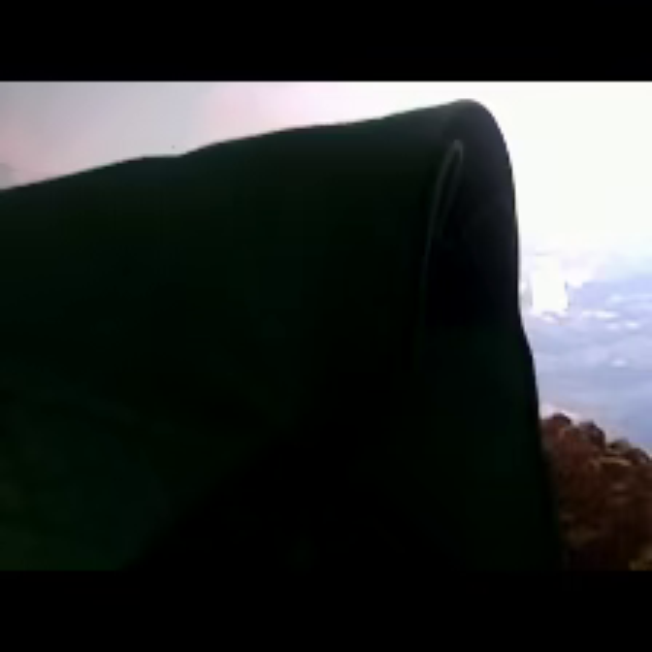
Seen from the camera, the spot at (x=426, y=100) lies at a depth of 239 mm.
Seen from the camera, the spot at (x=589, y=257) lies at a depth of 225 mm.
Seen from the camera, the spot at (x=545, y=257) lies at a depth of 233 mm.
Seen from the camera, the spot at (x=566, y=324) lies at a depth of 238 mm.
